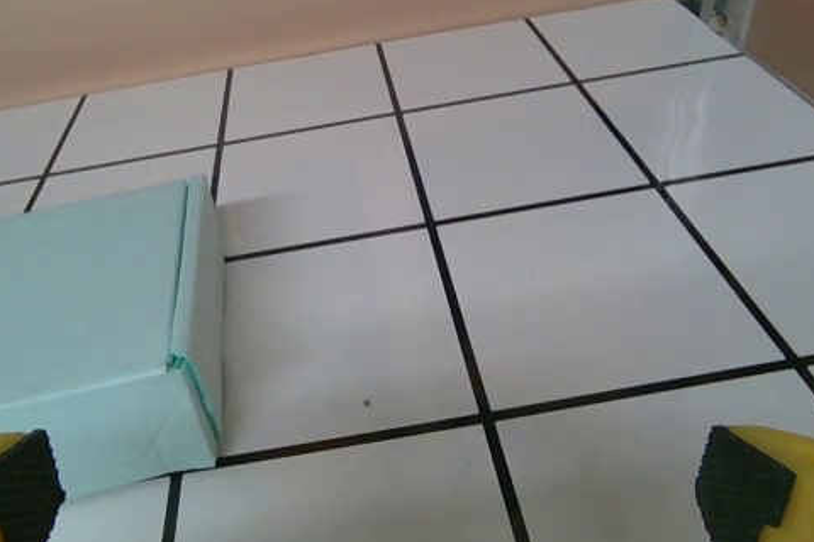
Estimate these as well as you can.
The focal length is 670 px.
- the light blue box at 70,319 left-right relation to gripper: left
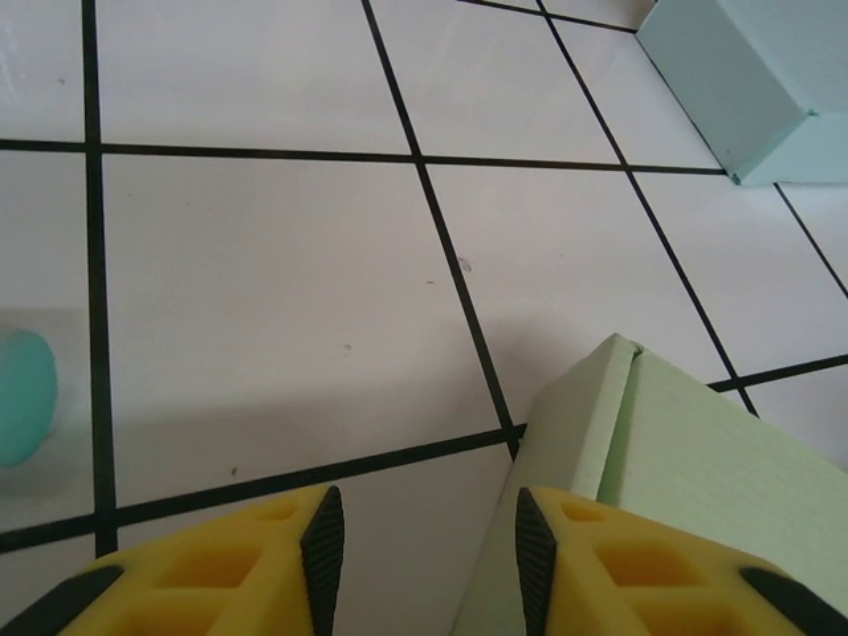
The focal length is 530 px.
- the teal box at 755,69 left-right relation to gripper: right
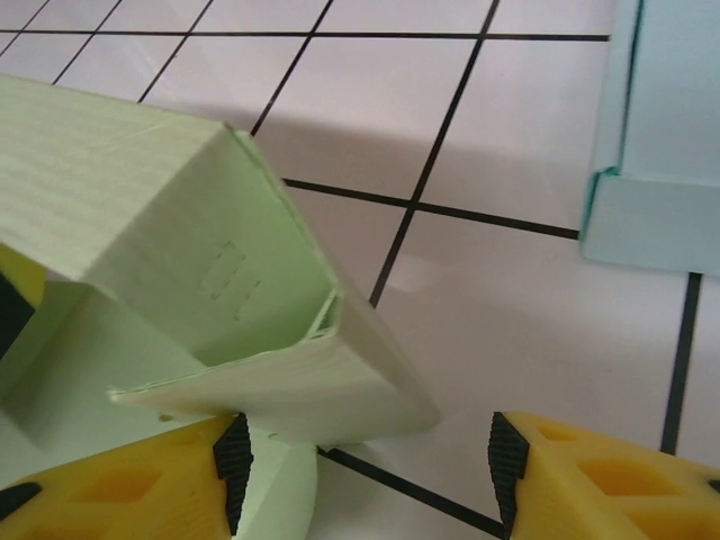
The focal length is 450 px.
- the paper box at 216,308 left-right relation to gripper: left
